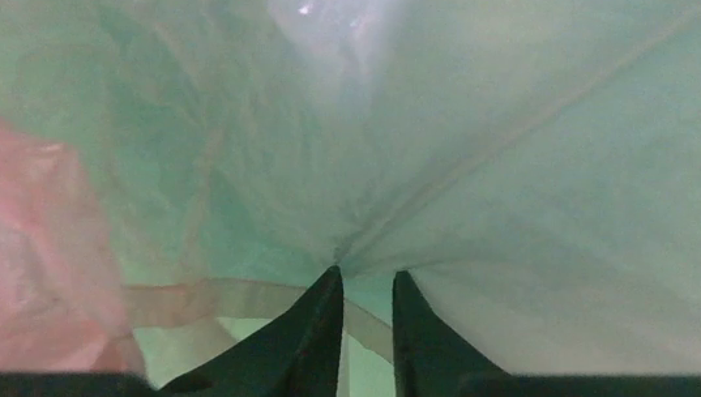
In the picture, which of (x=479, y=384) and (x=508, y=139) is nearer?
(x=479, y=384)

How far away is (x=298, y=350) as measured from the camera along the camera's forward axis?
89 millimetres

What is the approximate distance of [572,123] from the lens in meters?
0.148

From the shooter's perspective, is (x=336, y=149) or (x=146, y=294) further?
(x=146, y=294)

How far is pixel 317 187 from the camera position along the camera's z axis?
0.536ft

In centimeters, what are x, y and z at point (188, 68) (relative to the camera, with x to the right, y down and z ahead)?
(-4.3, -3.5, 15.5)

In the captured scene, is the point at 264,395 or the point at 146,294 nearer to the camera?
the point at 264,395

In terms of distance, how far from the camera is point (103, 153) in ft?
0.573

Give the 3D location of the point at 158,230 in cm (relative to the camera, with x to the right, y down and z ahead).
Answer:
(-6.0, 1.0, 18.0)

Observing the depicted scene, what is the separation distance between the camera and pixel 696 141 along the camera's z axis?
14.8cm

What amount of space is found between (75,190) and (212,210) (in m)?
0.046

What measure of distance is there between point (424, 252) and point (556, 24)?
7.2 centimetres

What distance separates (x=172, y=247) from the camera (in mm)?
181

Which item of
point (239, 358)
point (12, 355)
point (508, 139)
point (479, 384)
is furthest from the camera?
point (12, 355)

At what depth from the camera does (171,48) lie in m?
0.154

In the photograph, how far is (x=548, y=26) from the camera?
0.138 m

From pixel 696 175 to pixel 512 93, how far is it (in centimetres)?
5.8

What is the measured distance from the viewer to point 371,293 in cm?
16.8

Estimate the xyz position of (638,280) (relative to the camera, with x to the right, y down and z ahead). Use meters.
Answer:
(0.085, 0.024, 0.158)

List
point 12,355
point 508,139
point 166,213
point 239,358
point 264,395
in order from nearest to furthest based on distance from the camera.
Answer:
point 264,395, point 239,358, point 508,139, point 166,213, point 12,355

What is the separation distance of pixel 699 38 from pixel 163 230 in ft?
0.530

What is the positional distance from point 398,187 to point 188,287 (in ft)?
0.254

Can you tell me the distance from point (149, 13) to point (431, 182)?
8.8 centimetres
